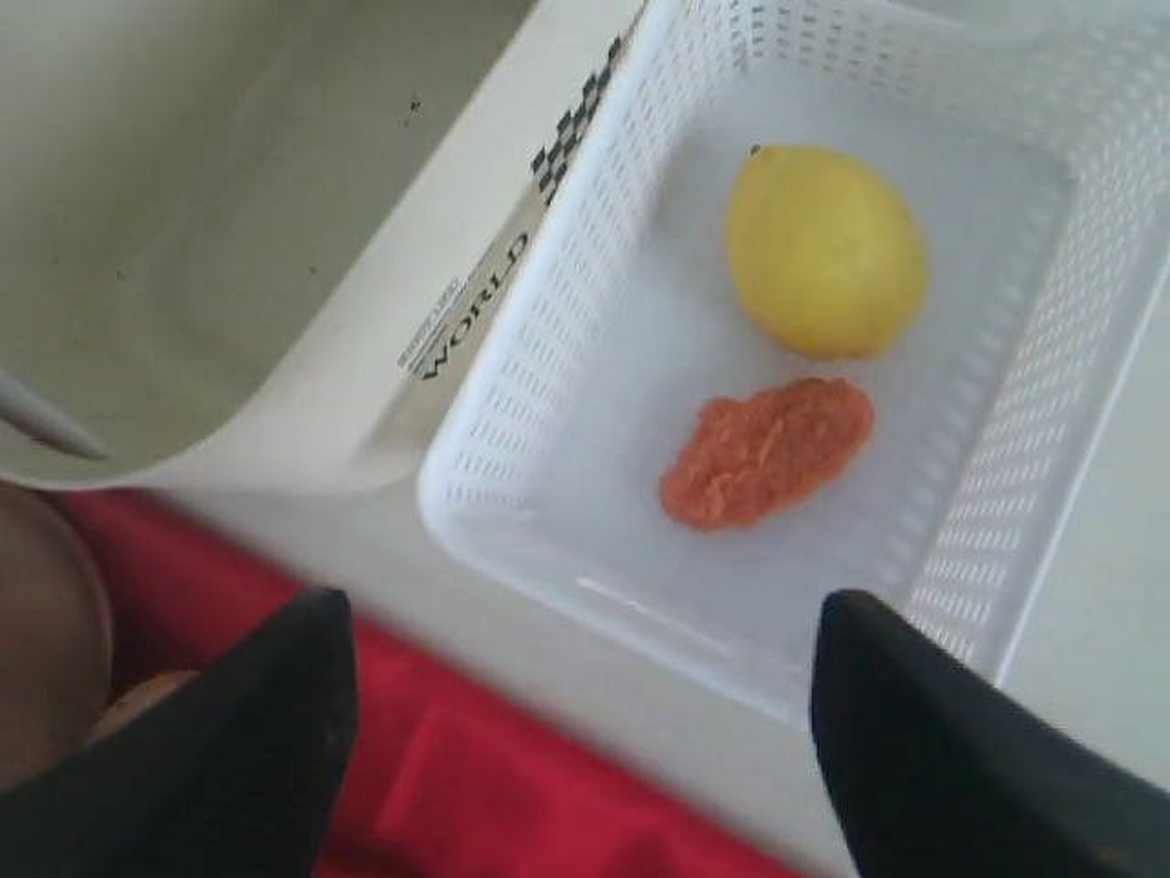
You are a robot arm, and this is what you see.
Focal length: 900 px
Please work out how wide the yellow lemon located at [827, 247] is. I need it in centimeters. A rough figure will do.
6 centimeters
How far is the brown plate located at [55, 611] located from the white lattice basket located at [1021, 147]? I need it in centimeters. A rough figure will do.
38 centimeters
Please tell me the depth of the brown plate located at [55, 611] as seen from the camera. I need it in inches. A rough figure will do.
13 inches
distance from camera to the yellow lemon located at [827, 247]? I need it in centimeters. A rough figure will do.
26 centimeters
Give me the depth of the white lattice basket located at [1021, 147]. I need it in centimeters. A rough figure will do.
31 centimeters
